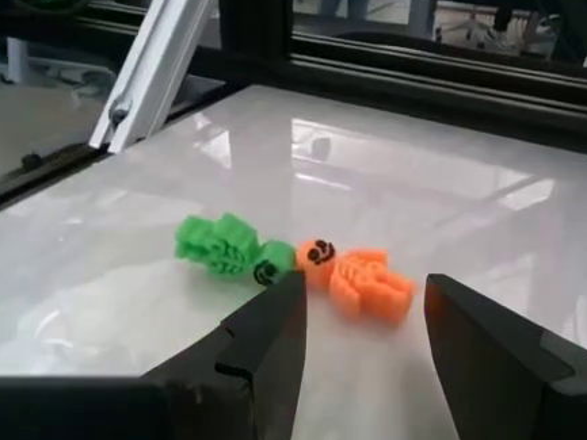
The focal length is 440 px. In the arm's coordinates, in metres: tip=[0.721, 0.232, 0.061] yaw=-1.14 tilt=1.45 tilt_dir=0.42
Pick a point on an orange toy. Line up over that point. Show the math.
Orange toy: pixel (357, 276)
Where the gripper would land: (360, 338)
Error right in the image ≈ -0.001 m
Error up in the image ≈ 0.009 m
Image right, in the arm's axes = (cos(yaw), sin(yaw)) = (cos(-1.14), sin(-1.14)) = (0.418, -0.909)
Image up, in the arm's axes = (-sin(yaw), cos(yaw)) = (0.909, 0.418)
Move = error right × image right + error up × image up = -0.001 × (0.418, -0.909) + 0.009 × (0.909, 0.418) = (0.008, 0.005) m
Goal = tip + move = (0.721, 0.232) + (0.008, 0.005) = (0.729, 0.237) m
Length of the move = √(0.008² + 0.005²) = 0.009 m
Lined up already (within 0.02 m)? 0.009 < 0.02, so yes
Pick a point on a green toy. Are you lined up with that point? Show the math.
Green toy: pixel (221, 245)
Where the gripper would land: (360, 338)
Error right in the image ≈ -0.039 m
Error up in the image ≈ 0.018 m
Image right, in the arm's axes = (cos(yaw), sin(yaw)) = (cos(-1.14), sin(-1.14)) = (0.418, -0.909)
Image up, in the arm's axes = (-sin(yaw), cos(yaw)) = (0.909, 0.418)
Move = error right × image right + error up × image up = -0.039 × (0.418, -0.909) + 0.018 × (0.909, 0.418) = (0.000, 0.043) m
Goal = tip + move = (0.721, 0.232) + (0.000, 0.043) = (0.721, 0.275) m
Length of the move = √(0.000² + 0.043²) = 0.043 m
Lined up (within 0.02 m)? 0.043 ≥ 0.02, so no
